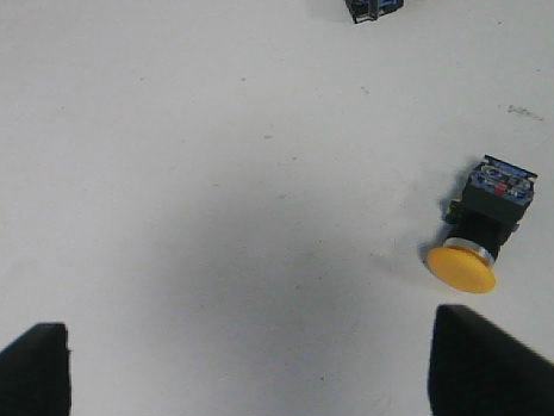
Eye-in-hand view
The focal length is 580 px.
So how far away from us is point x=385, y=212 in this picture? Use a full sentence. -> Point x=385, y=212 has a depth from the camera of 14.8 inches.
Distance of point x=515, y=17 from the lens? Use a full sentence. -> Point x=515, y=17 has a depth from the camera of 17.0 inches.
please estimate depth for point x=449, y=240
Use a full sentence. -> Seen from the camera, point x=449, y=240 lies at a depth of 13.2 inches.
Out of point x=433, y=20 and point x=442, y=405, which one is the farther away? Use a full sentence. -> Of point x=433, y=20 and point x=442, y=405, the one with the larger depth is point x=433, y=20.
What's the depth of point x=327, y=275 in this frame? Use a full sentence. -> From the viewpoint of this photo, point x=327, y=275 is 14.2 inches away.
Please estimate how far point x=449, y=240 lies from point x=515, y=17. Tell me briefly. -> Straight-line distance, point x=449, y=240 to point x=515, y=17: 8.0 inches.
